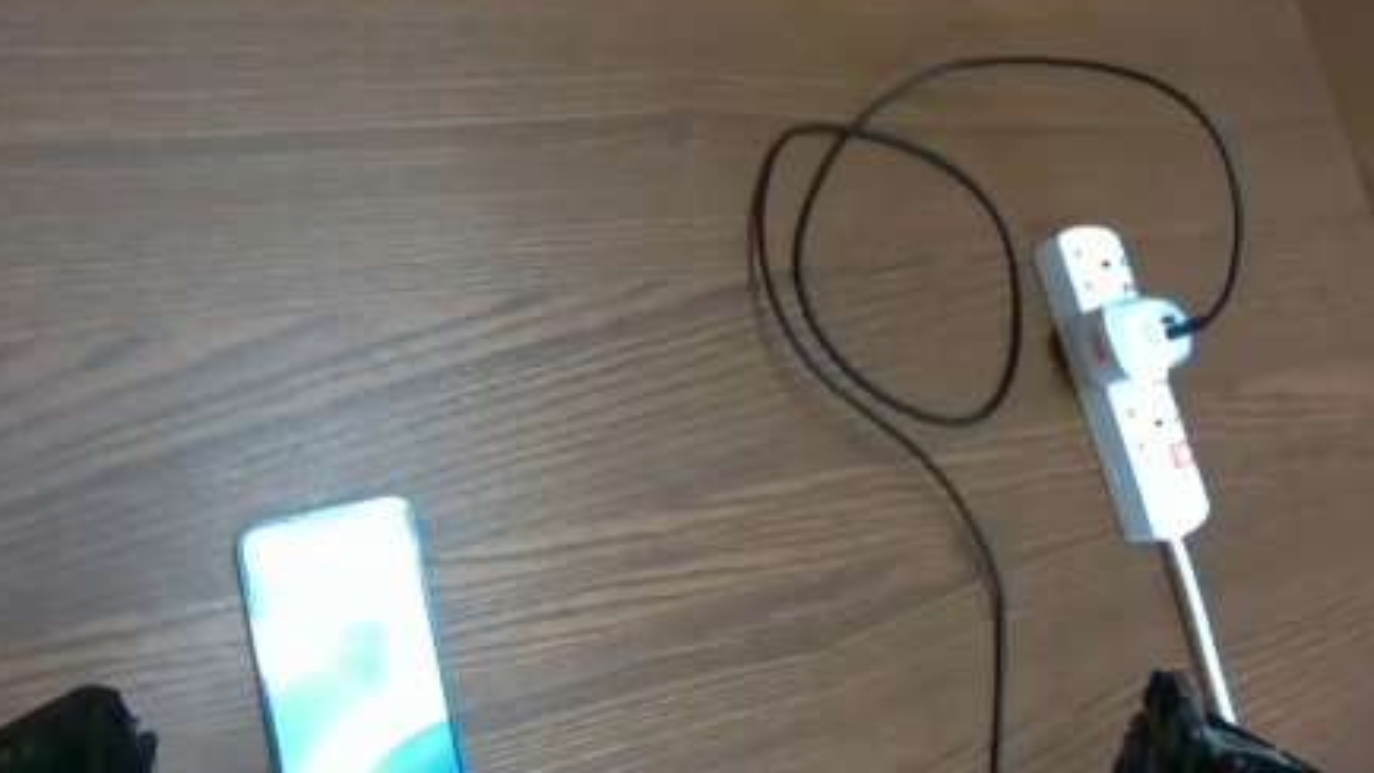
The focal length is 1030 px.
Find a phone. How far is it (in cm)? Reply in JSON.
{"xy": [343, 644], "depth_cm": 44.4}
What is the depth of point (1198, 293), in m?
0.756
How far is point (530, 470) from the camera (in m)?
0.506
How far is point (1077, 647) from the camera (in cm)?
62.5
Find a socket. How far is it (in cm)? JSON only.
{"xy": [1081, 258], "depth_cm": 67.0}
